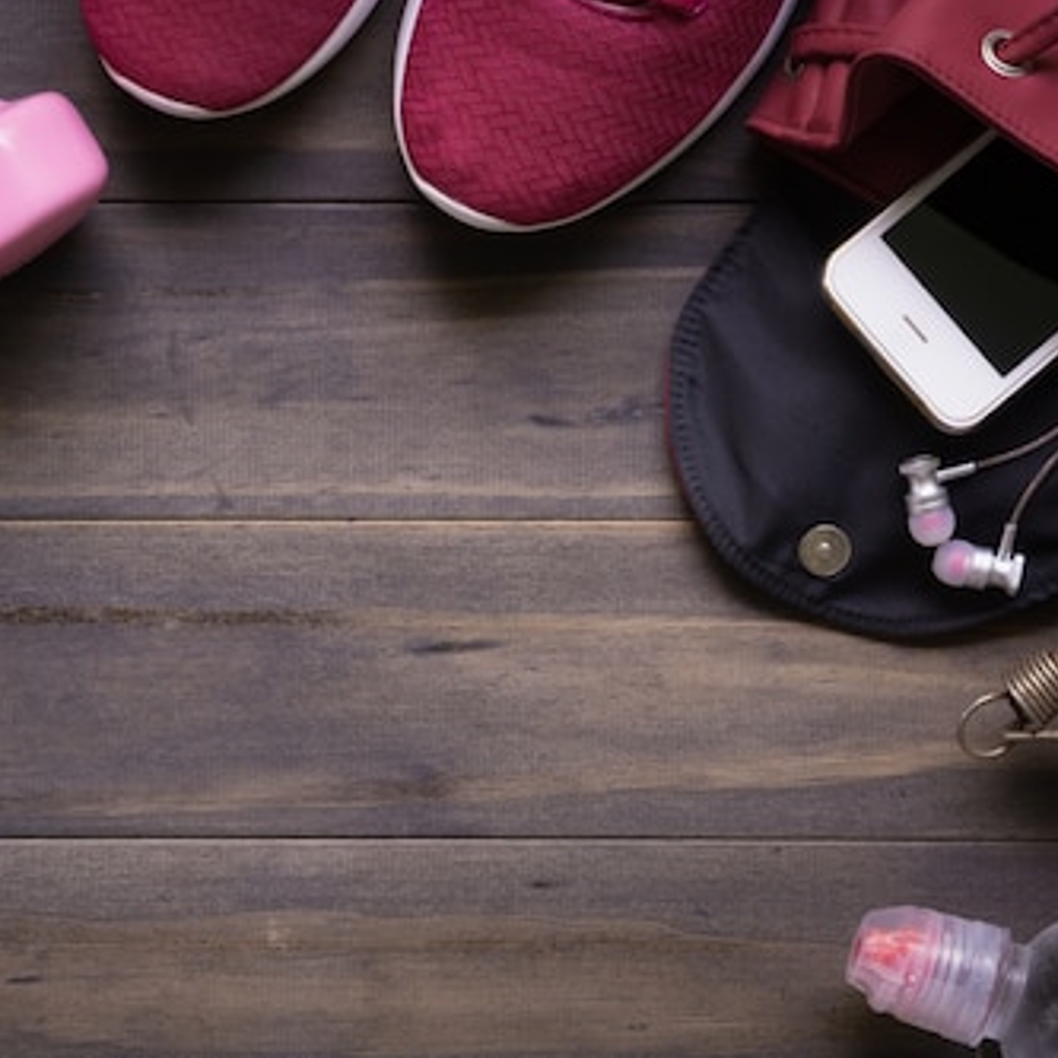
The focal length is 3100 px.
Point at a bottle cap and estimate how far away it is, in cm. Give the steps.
Location: (929, 970)
Endpoints: (856, 945), (996, 992)
Apparent size = √((996 − 856)² + (992 − 945)²) = 148 px
Actual size ≈ 4.1 cm
Distance from the camera = focal length × actual size / apparent size = 3100 × 4.1 / 148 = 85.9 cm
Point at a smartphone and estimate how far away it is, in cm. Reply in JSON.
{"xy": [989, 278], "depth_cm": 89.6}
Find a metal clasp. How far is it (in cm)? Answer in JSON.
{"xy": [1027, 710], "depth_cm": 88.6}
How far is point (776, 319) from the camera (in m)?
0.918
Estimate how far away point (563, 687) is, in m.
0.923
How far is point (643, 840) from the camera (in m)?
0.918
